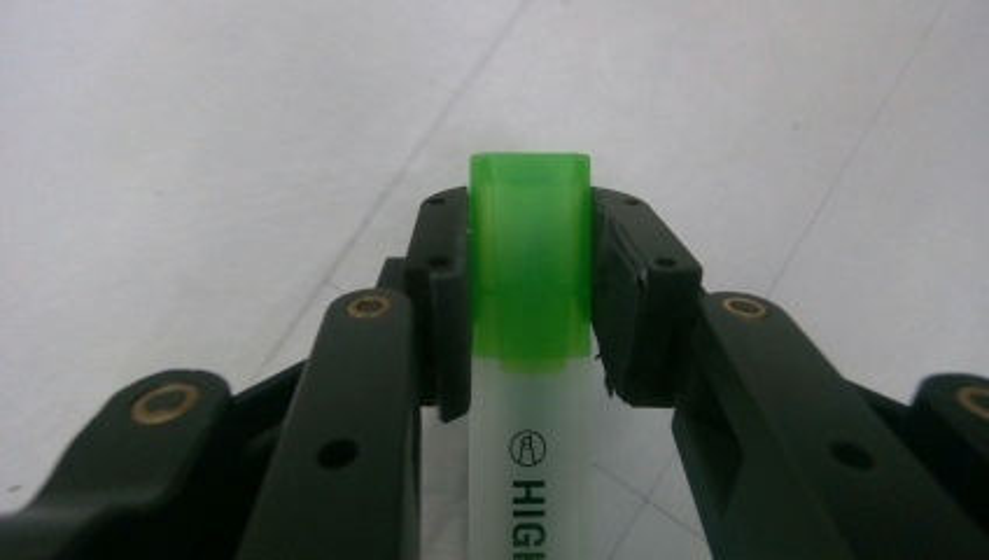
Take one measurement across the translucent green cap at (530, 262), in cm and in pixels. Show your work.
True size ≈ 4.4 cm
Endpoints: (530, 155), (530, 372)
Size in pixels = 372 − 155 = 217 px
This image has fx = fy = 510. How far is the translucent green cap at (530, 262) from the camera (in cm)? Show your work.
Distance from the camera = focal length × true size / size in pixels = 510 × 4.4 / 217 = 10.3 cm
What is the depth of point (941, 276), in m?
0.129
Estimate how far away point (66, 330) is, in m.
0.122
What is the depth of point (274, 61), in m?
0.133
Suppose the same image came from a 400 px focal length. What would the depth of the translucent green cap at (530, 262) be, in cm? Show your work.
Distance from the camera = focal length × true size / size in pixels = 400 × 4.4 / 217 = 8.1 cm
